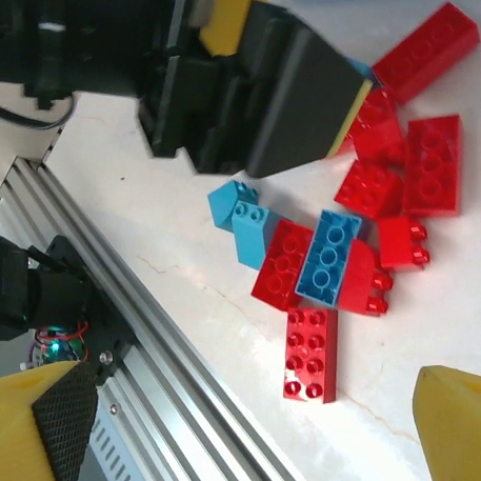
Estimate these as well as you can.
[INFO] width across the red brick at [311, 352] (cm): 4
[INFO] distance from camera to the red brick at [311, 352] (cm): 29
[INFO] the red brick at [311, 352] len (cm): 6
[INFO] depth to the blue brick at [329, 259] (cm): 30
